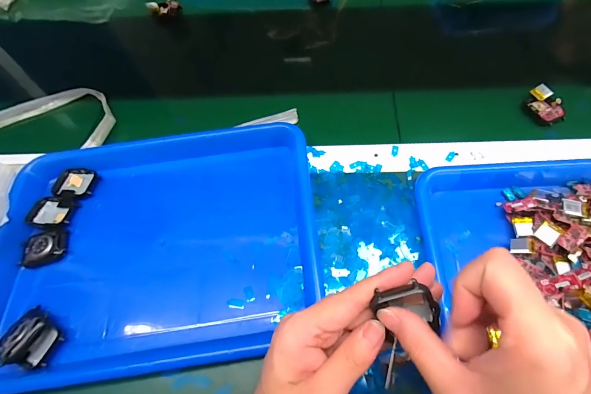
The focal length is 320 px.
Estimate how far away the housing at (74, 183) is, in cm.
38.8
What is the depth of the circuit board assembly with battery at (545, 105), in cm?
42.0
